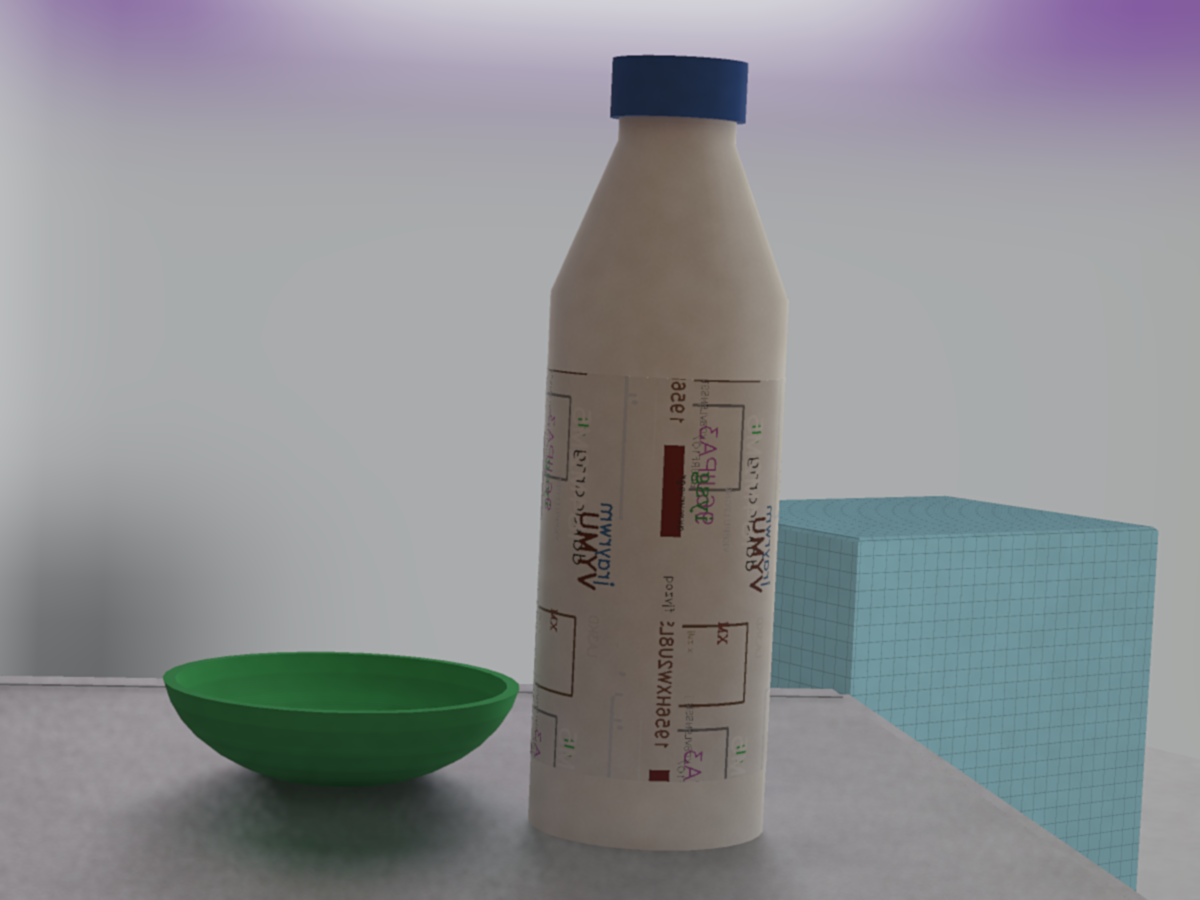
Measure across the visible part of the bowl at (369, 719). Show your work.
Real span ≈ 7.5 cm
Edges: (181, 719), (504, 719)
Span in pixels = 504 - 181 = 323 px
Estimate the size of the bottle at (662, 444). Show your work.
Real span ≈ 17.0 cm
Edges: (644, 849), (680, 55)
Span in pixels = √((680 - 644)² + (849 - 55)²) = 795 px
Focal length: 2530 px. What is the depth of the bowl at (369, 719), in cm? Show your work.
Depth = focal length × real span / span in pixels = 2530 × 7.5 / 323 = 58.7 cm
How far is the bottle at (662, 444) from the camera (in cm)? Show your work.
Depth = focal length × real span / span in pixels = 2530 × 17.0 / 795 = 54.1 cm
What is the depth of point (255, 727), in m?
0.57
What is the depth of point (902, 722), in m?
2.40
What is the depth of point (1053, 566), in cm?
250.2
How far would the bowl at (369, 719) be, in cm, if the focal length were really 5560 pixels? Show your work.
Depth = focal length × real span / span in pixels = 5560 × 7.5 / 323 = 129.1 cm
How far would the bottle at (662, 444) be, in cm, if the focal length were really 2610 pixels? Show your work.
Depth = focal length × real span / span in pixels = 2610 × 17.0 / 795 = 55.8 cm
